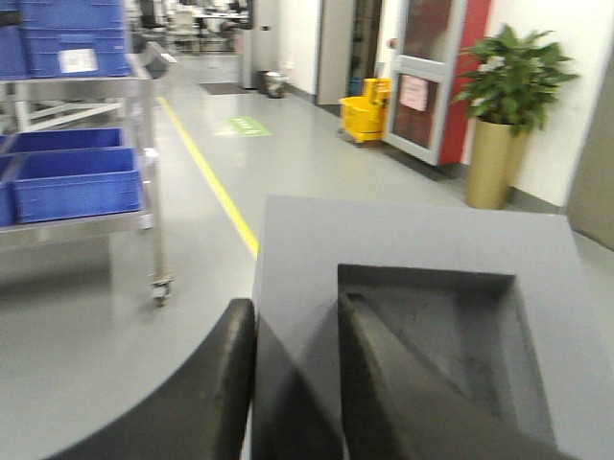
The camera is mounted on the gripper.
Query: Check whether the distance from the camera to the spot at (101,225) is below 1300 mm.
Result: Nope.
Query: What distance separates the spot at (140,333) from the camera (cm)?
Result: The spot at (140,333) sits about 178.7 cm away.
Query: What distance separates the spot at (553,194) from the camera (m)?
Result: Estimated at 2.746 m.
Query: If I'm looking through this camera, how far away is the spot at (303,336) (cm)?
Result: The camera is 11.6 cm from the spot at (303,336).
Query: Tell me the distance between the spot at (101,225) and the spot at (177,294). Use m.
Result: Roughly 0.448 m.
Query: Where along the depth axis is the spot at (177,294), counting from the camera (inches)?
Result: It's about 79.7 in away.
